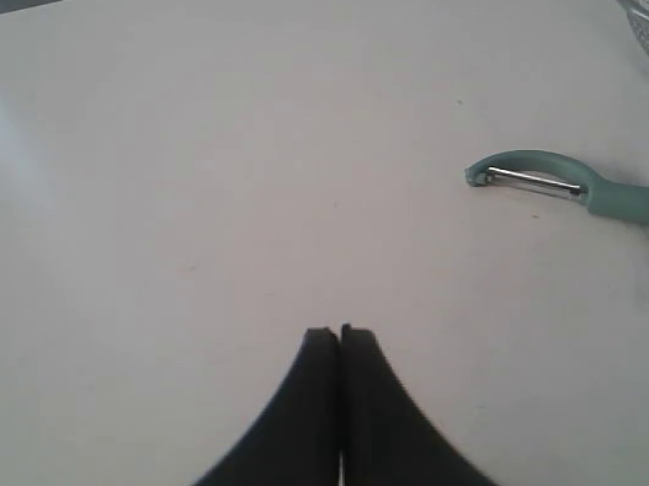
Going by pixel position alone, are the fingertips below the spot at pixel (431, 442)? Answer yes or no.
No
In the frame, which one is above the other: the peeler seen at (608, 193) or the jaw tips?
The peeler seen at (608, 193)
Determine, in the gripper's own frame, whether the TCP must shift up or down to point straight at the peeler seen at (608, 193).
Down
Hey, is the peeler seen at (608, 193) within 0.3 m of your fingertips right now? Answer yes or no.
Yes
